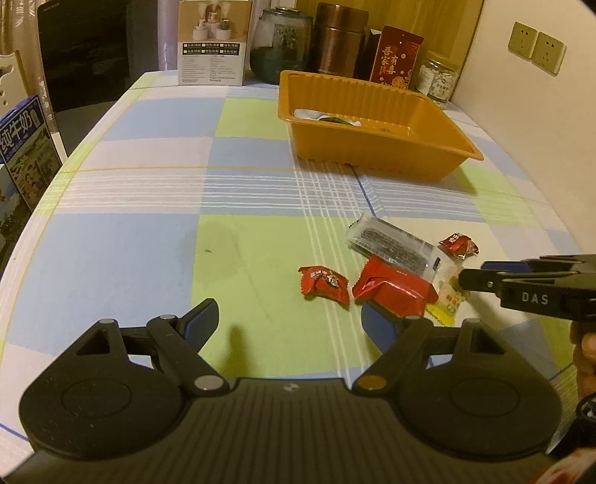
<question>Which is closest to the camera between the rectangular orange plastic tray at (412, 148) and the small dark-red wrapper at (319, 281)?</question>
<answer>When the rectangular orange plastic tray at (412, 148) and the small dark-red wrapper at (319, 281) are compared by distance to the camera, the closer is the small dark-red wrapper.</answer>
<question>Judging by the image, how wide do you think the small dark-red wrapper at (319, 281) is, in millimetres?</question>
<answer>The small dark-red wrapper at (319, 281) is roughly 21 mm across.</answer>
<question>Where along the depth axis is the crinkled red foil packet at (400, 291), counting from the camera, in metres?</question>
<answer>The crinkled red foil packet at (400, 291) appears at a camera distance of 0.191 m.</answer>
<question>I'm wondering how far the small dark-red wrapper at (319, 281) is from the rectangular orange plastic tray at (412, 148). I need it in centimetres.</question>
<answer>The 3D distance between the rectangular orange plastic tray at (412, 148) and the small dark-red wrapper at (319, 281) comes to 20.9 cm.</answer>
